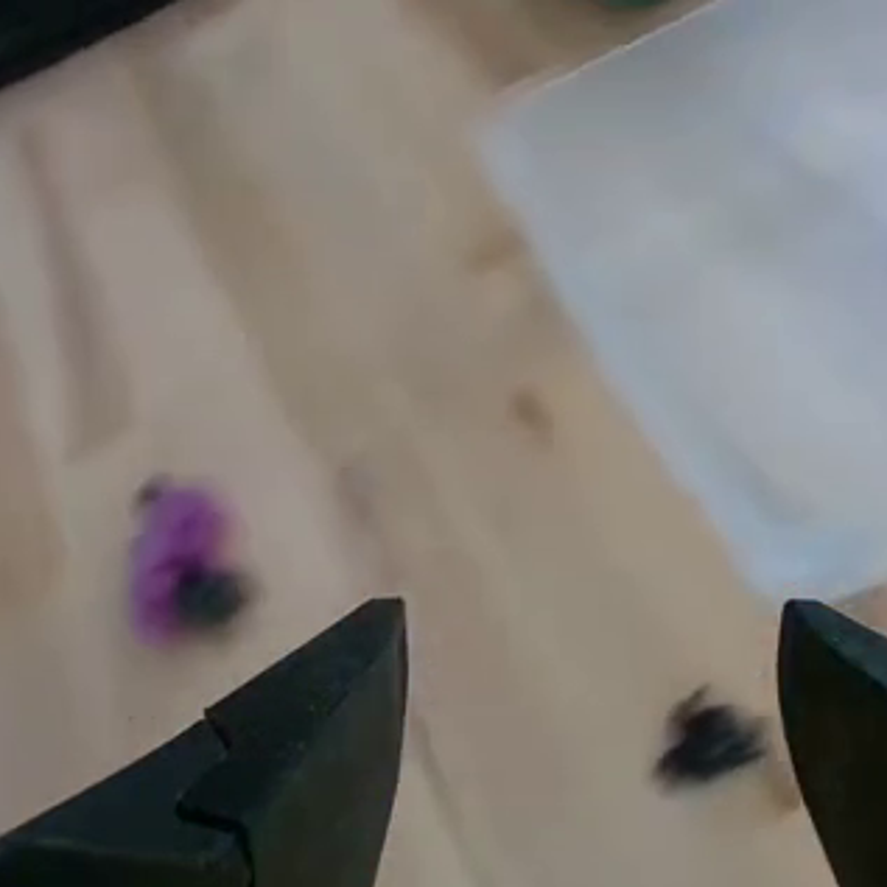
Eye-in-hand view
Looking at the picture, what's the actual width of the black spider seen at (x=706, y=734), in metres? approximately 0.022 m
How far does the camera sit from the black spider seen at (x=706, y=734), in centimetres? approximately 25.1 cm
